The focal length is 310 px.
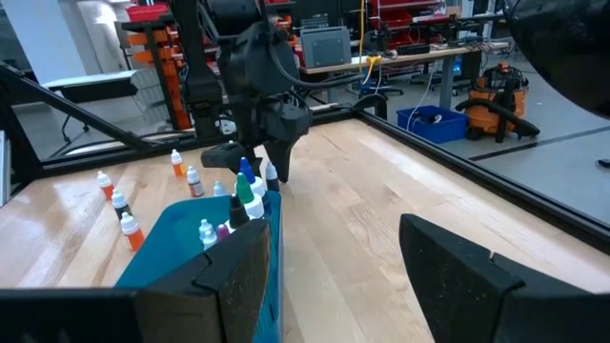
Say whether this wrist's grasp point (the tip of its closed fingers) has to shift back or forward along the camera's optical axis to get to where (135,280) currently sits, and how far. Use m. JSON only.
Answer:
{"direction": "forward", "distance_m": 0.146}

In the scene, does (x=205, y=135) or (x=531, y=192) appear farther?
(x=205, y=135)

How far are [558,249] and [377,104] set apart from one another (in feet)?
1.810

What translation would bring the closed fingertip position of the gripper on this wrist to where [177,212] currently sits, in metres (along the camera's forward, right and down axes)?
(0.227, -0.153, 0.026)

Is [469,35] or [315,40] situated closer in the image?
[315,40]

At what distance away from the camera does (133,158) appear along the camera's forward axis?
25.93 inches

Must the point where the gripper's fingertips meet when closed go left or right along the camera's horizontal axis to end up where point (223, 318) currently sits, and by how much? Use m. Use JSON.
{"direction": "left", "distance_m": 0.027}

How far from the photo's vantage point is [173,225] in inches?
13.13

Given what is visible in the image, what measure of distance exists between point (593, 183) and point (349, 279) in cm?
226.1

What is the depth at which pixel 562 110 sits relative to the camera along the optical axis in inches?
115.52

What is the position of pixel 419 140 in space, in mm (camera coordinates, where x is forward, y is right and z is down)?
(577, 212, -60)

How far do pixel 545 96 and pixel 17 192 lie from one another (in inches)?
171.90

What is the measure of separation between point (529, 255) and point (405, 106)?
3155 mm

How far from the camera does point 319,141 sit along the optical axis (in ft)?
2.144

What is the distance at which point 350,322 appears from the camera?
0.856 ft

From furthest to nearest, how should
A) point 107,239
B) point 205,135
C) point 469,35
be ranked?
point 469,35, point 205,135, point 107,239

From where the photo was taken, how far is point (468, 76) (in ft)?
10.852

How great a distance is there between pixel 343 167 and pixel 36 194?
0.557 m

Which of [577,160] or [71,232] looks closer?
[71,232]

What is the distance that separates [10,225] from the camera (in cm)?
46.5

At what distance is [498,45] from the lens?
2717mm

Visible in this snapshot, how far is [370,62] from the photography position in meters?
2.312

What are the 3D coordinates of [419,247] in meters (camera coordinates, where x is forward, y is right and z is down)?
(0.089, 0.033, 0.022)

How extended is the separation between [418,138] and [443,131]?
85.56 inches

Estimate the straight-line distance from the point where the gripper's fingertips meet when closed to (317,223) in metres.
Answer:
0.288

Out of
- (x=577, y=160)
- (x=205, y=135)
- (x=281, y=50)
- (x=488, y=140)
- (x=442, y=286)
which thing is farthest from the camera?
(x=488, y=140)

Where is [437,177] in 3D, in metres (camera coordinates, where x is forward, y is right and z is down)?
(0.463, 0.197, 0.008)
